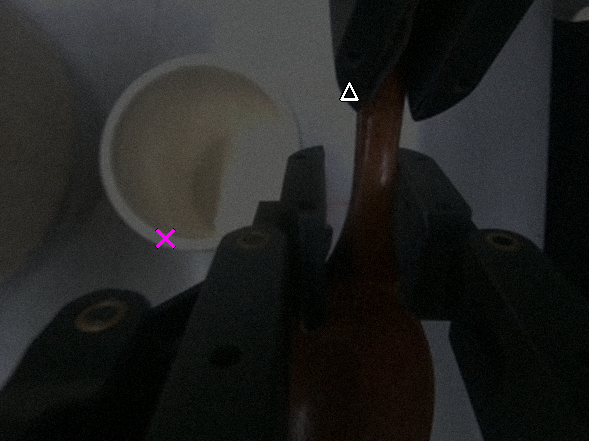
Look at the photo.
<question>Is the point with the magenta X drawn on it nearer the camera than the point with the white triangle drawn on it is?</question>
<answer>No.</answer>
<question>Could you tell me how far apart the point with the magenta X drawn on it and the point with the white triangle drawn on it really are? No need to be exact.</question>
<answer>7 centimetres.</answer>
